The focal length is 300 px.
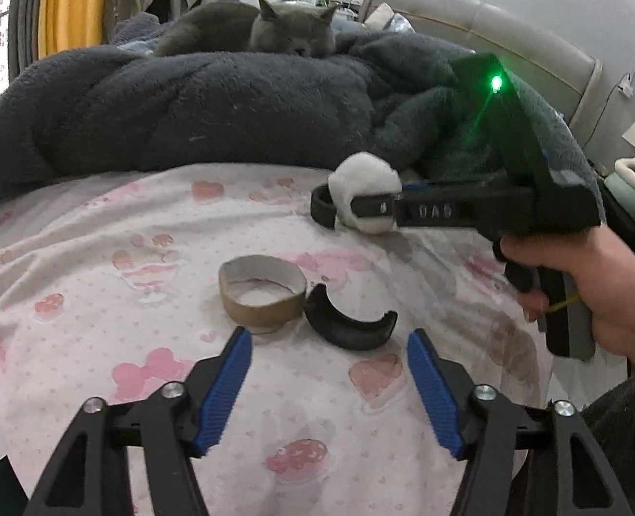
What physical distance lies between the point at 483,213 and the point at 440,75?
254 millimetres

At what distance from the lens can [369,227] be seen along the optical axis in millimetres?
236

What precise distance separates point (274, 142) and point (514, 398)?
0.984ft

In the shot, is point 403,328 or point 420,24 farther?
point 420,24

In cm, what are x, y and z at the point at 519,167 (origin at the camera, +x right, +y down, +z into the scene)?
(10.5, -4.8, 12.4)

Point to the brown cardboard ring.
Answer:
(262, 295)

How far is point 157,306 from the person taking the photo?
0.16 metres

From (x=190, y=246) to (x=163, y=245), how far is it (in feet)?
0.07

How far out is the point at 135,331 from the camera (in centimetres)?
14.5

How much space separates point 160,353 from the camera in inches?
5.49

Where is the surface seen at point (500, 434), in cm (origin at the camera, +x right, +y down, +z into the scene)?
(4.5, 4.4, 5.4)

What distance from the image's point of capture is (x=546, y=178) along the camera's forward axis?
0.11 metres

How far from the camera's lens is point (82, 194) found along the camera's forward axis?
21.7 centimetres

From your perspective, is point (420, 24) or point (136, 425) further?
point (420, 24)

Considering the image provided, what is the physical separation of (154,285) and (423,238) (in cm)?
22.3

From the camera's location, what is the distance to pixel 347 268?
21.5 cm

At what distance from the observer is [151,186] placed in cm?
23.0

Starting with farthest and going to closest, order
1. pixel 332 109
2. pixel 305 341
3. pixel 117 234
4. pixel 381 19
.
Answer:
1. pixel 381 19
2. pixel 332 109
3. pixel 117 234
4. pixel 305 341
